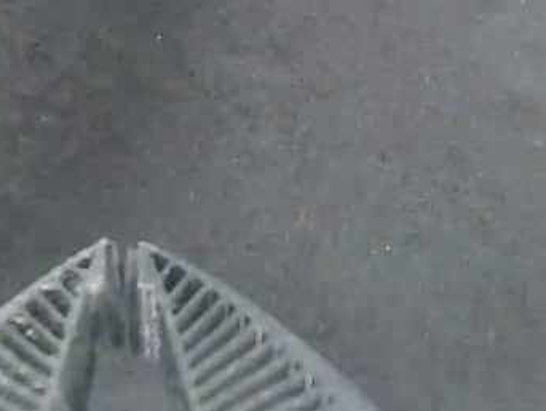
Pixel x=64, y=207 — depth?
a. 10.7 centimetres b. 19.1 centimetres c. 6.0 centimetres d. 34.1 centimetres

b

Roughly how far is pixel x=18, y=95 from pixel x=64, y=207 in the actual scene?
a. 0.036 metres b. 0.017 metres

a

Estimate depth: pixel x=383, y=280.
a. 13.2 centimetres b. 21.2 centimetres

b

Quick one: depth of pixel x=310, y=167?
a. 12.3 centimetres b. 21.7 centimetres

b

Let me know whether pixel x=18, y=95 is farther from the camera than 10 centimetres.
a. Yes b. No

a

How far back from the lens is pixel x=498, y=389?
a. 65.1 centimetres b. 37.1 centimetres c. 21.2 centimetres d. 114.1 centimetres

c

